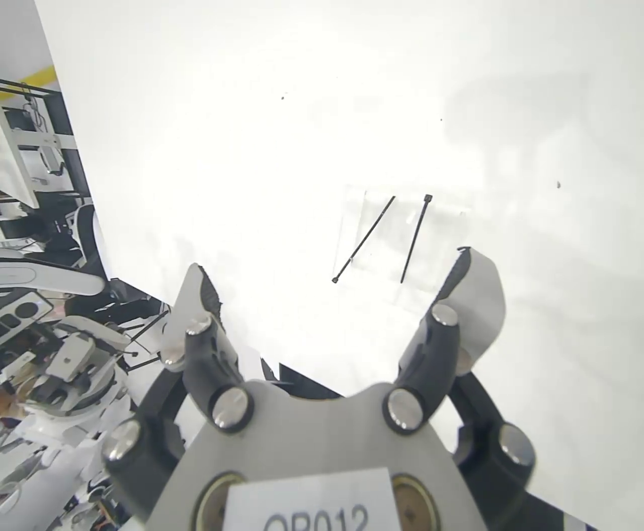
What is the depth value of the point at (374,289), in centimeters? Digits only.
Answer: 24.5
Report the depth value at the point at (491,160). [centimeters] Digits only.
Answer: 16.8
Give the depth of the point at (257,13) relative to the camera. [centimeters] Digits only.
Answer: 21.4
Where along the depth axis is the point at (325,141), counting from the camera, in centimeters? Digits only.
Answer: 22.2
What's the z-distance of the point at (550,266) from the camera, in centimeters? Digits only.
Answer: 17.0
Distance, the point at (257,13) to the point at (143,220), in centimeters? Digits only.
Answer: 39.7
